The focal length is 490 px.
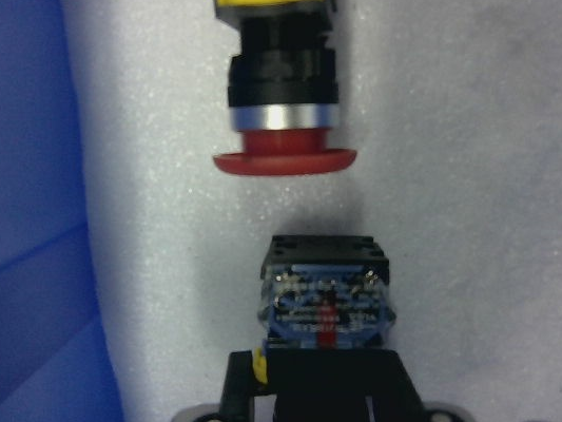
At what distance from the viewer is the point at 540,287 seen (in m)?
0.16

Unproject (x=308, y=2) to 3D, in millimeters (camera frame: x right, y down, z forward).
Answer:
(6, -48, 112)

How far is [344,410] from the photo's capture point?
13.7cm

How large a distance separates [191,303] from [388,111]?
89 mm

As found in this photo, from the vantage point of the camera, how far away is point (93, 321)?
0.16m

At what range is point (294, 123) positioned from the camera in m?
0.12

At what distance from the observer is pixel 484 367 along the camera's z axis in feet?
0.54

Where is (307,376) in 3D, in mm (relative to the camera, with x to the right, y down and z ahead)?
(7, 44, 131)

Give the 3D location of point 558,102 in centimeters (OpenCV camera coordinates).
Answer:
(8.2, -3.2, 14.5)

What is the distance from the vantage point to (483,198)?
15.2 cm

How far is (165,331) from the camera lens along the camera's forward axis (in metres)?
0.17

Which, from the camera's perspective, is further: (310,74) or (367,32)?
(367,32)

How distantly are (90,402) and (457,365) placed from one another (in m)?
0.12

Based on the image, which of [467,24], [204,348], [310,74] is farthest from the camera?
[204,348]

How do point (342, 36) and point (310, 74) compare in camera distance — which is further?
point (342, 36)

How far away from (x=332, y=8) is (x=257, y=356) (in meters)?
0.10

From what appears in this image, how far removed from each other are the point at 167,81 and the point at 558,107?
118mm

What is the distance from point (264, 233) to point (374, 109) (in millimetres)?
52

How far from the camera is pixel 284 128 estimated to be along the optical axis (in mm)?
121

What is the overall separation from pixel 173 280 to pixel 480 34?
12.1 cm

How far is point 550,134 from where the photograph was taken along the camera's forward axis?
147 mm

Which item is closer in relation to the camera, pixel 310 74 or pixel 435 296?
pixel 310 74

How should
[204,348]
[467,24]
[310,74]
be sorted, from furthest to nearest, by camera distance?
[204,348] → [467,24] → [310,74]
